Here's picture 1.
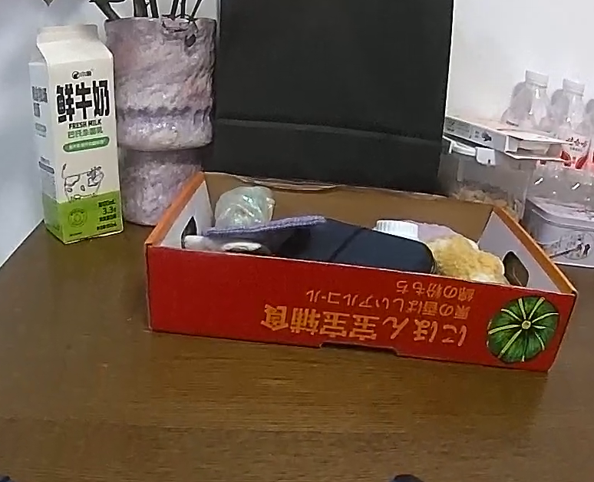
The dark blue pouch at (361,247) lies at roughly 18.1 in from the camera.
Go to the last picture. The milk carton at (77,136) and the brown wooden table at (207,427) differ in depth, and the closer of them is the brown wooden table.
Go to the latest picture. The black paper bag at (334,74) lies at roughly 23.9 in from the camera.
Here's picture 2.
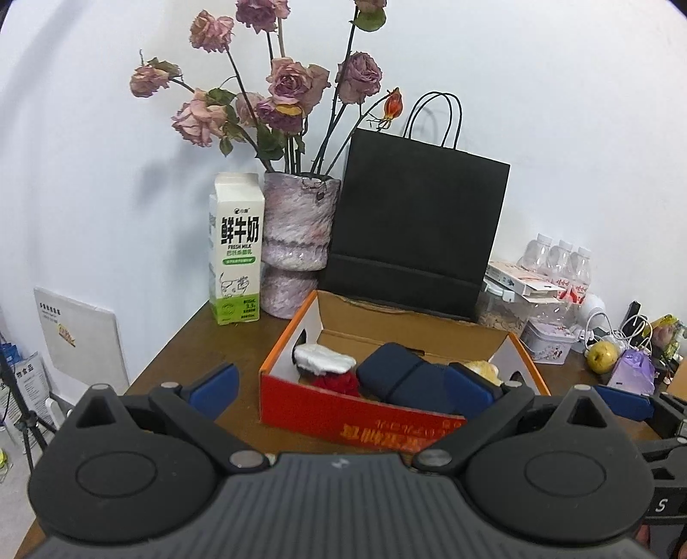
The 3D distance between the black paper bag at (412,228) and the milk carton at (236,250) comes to 10.5 in.
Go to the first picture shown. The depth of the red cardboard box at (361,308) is 16.1 in.
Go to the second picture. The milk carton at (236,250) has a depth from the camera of 17.8 in.
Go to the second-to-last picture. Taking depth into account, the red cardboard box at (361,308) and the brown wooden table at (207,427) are 5.6 in apart.
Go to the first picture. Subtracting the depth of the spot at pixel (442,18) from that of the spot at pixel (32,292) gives -4.2 in.
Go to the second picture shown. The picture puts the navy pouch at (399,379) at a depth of 13.6 in.
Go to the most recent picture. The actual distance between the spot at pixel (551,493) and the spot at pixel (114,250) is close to 33.4 in.
